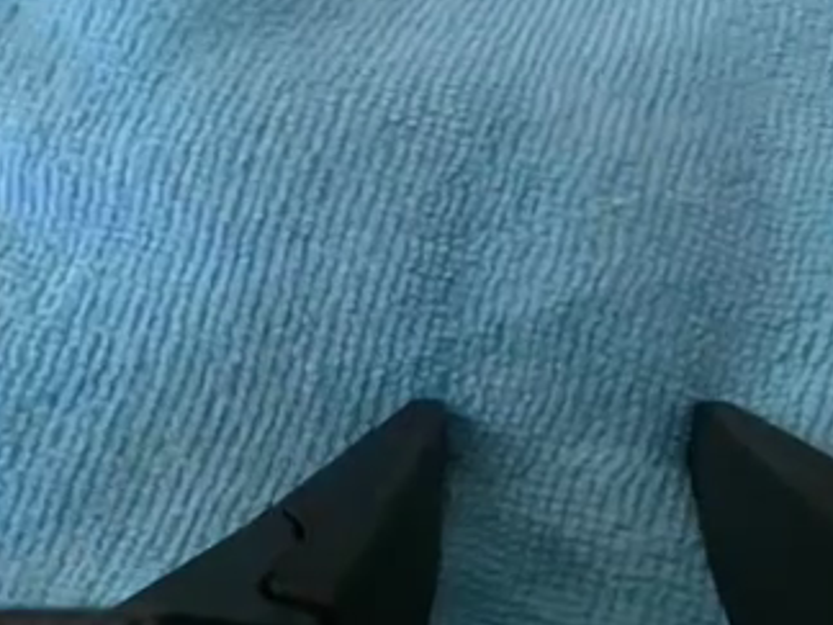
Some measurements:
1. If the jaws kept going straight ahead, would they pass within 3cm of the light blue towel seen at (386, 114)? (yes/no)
No.
